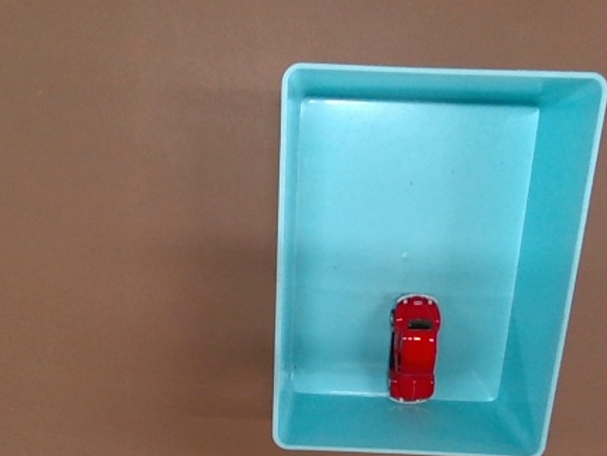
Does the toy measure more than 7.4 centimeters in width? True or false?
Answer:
False.
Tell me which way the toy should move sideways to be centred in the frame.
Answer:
Left.
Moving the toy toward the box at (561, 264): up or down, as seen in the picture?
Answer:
Up.
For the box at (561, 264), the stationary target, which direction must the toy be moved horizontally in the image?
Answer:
Right.
